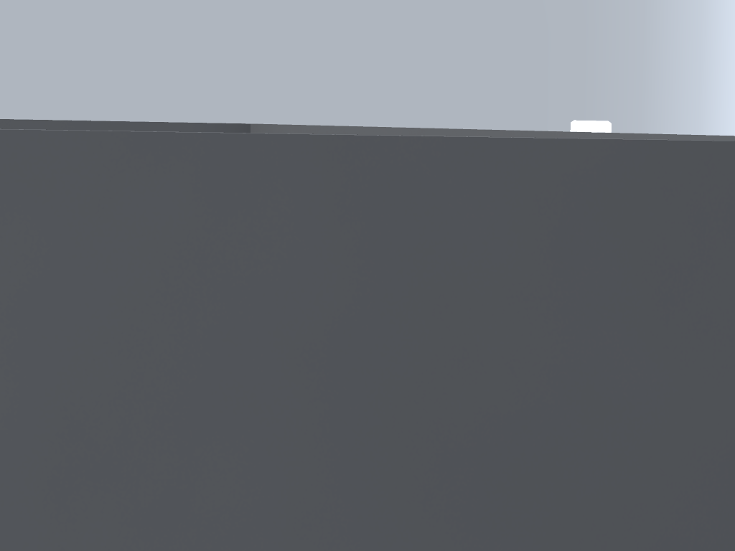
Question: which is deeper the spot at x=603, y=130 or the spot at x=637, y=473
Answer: The spot at x=603, y=130

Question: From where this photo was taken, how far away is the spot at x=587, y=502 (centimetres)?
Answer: Approximately 50.8 cm

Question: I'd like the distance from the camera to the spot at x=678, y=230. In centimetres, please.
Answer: Approximately 51.6 cm

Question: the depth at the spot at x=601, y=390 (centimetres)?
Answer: Approximately 50.8 cm

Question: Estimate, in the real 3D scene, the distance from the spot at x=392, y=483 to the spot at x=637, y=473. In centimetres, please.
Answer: Approximately 6.5 cm

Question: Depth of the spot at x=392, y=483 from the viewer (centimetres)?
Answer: Approximately 48.0 cm

